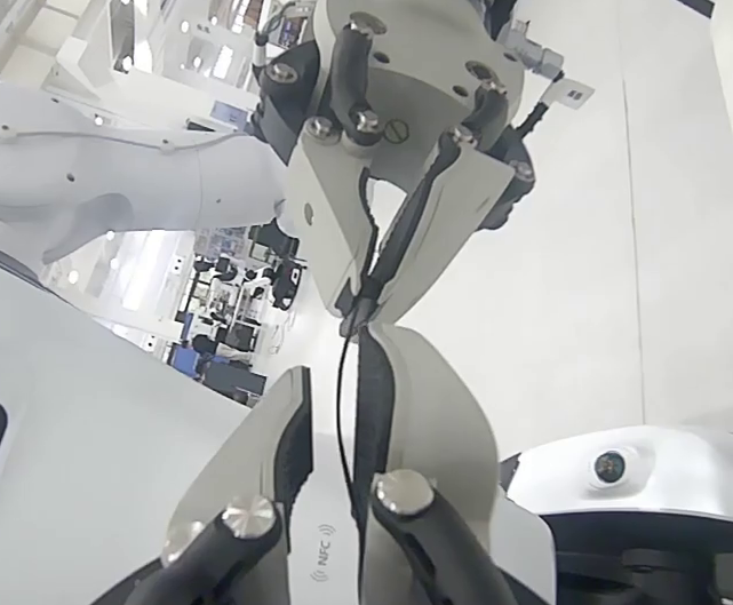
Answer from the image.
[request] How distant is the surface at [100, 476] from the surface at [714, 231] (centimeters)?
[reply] Just about 142.6cm.
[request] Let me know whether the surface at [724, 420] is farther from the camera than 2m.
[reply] No
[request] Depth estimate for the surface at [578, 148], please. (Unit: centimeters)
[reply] It's 191.8cm away.
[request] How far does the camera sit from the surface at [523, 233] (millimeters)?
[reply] Roughly 2063mm.
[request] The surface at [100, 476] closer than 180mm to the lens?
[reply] No
